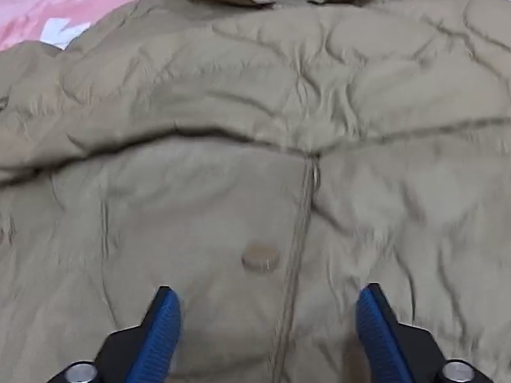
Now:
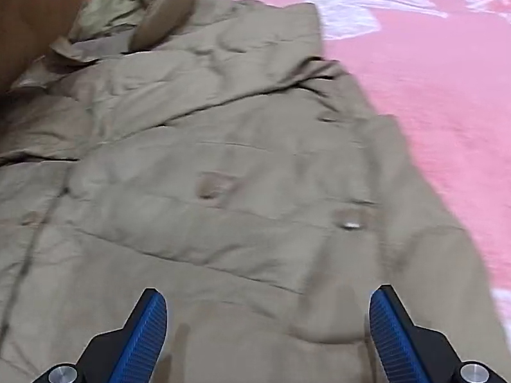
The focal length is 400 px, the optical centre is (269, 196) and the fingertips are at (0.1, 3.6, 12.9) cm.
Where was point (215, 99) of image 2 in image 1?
[507, 111]
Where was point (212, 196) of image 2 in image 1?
out of view
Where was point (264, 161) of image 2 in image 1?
out of view
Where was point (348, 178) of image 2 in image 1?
out of view
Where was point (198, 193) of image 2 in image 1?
out of view
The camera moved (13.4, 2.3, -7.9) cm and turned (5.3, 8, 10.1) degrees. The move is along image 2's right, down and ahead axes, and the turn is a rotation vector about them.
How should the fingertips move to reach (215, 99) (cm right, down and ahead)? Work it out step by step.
Match in image 1: (507, 111)
Lens distortion: too large to triangulate
Depth ~ 28.5 cm
Right of the camera ~ -4.0 cm
Down from the camera ~ -7.1 cm
Offset = (right, down, depth) - fingertips = (-4.0, -7.1, 28.5) - (0.1, 3.6, 12.9) = (-4.1, -10.7, 15.6) cm
Would the fingertips close on that exact spot? no
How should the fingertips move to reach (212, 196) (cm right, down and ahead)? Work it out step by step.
Match in image 1: out of view, so can't triangulate
Depth ~ 19.6 cm
Right of the camera = (x - centre x) * depth / focal length = (212 - 269) * 19.6 / 400 = -2.8 cm
Down from the camera = (y - centre y) * depth / focal length = (196 - 196) * 19.6 / 400 = 0.0 cm
Offset = (right, down, depth) - fingertips = (-2.8, 0.0, 19.6) - (0.1, 3.6, 12.9) = (-2.9, -3.6, 6.7) cm
Would the fingertips close on that exact spot? no
